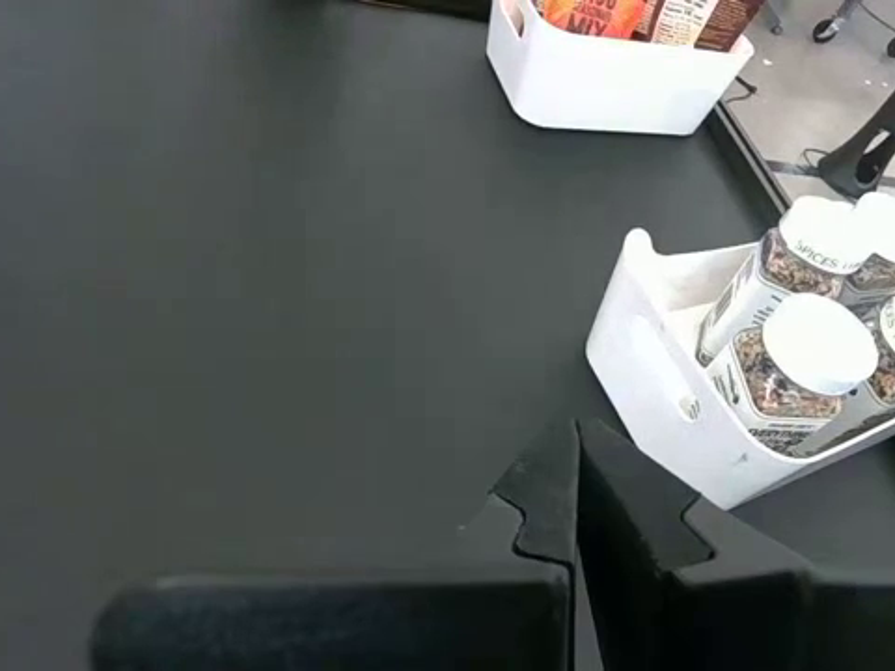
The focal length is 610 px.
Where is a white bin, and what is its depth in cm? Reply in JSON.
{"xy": [582, 82], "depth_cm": 46.0}
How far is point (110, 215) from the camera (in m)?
0.323
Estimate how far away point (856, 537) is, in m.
0.331
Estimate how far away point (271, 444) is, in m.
0.274
